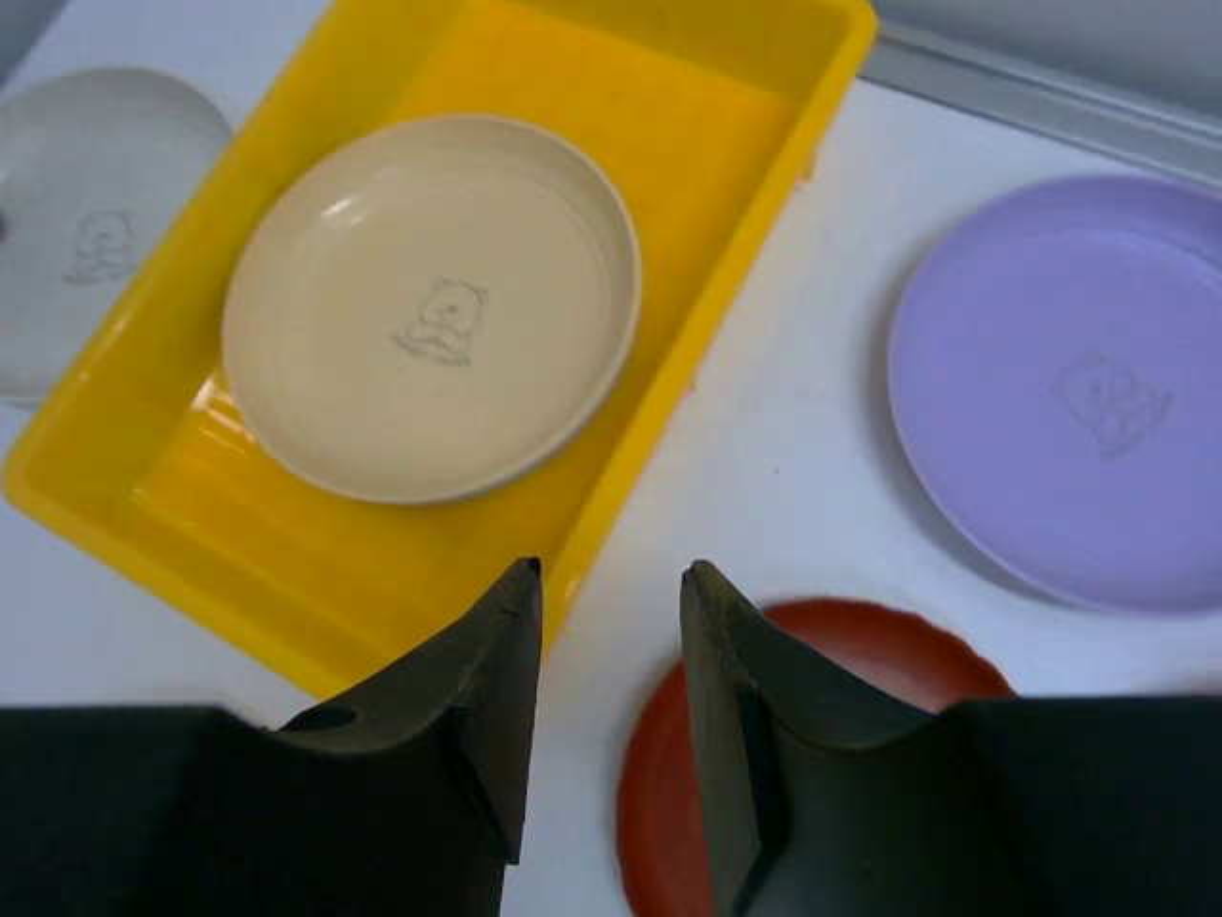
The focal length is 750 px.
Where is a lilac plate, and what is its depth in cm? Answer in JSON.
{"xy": [1054, 371], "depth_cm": 34.0}
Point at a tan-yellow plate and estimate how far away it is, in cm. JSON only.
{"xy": [434, 300], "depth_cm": 36.4}
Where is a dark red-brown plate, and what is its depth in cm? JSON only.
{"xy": [898, 650], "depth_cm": 30.8}
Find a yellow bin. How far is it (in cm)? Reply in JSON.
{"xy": [701, 104], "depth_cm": 39.6}
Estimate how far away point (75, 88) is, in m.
0.419
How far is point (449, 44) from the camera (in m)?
0.423
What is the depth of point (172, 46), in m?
0.445
